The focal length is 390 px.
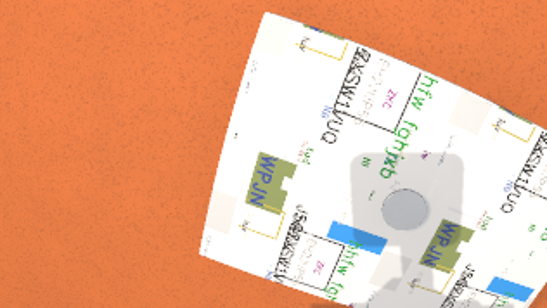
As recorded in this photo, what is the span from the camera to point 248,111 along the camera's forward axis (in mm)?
181

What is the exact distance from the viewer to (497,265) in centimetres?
17.7

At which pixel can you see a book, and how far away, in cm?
(376,142), 17.2 cm

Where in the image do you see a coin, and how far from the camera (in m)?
[404,210], 0.177 m

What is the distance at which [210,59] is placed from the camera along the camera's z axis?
0.191 metres

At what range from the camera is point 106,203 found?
0.232 m

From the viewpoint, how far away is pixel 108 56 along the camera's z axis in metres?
0.202

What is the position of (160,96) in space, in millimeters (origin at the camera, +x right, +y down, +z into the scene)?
(-60, -31, 203)

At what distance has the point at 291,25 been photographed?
0.165 meters

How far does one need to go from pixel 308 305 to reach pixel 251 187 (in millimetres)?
87

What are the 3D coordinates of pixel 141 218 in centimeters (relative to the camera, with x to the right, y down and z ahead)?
(-8.2, 3.7, 23.0)

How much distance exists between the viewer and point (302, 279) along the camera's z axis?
203mm

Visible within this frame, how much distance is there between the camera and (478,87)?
166mm
